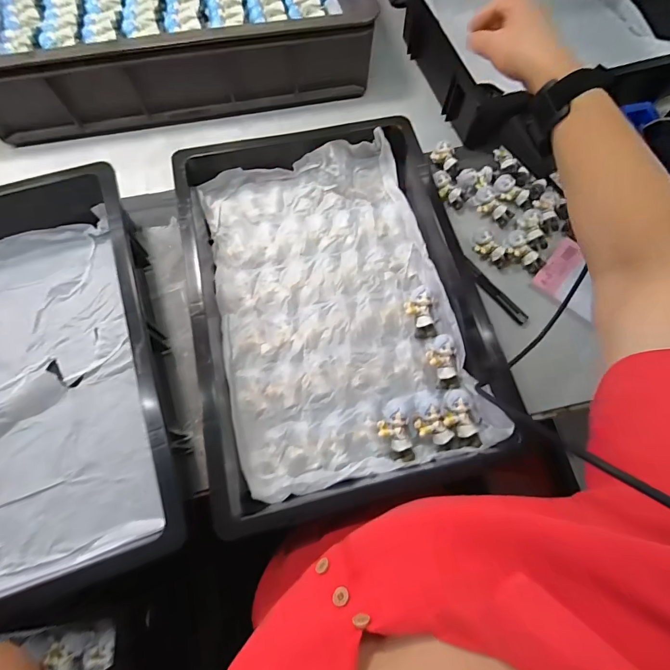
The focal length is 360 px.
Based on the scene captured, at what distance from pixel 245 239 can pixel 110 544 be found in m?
0.352

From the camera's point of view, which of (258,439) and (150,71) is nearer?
(258,439)

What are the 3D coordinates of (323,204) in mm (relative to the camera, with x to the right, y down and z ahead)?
(-16, -175, 483)

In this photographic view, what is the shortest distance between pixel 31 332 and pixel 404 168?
50.3cm

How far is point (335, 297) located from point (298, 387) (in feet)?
0.378

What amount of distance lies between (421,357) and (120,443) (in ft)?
1.156

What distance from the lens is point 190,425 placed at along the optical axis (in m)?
0.416

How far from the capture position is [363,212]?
1.566ft

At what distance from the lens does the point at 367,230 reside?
47.1 cm

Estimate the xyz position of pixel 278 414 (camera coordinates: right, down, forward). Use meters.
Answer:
(-0.063, 0.089, 0.404)

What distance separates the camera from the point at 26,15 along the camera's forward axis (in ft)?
1.729

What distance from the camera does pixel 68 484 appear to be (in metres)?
0.389

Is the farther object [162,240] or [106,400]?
[162,240]

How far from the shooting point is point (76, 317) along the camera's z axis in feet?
1.436

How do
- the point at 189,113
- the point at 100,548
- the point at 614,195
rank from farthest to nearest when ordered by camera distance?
the point at 189,113, the point at 100,548, the point at 614,195

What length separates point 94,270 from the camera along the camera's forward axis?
17.97 inches

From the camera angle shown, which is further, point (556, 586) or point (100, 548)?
point (100, 548)

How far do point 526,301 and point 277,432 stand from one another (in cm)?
35.0

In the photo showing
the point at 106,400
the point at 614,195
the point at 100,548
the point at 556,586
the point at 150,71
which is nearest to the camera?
the point at 556,586

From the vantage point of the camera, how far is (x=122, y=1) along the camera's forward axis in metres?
0.540

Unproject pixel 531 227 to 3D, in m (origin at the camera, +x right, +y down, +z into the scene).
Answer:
(0.258, -0.141, 0.475)

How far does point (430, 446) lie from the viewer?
1.280 ft

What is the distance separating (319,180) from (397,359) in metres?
0.258
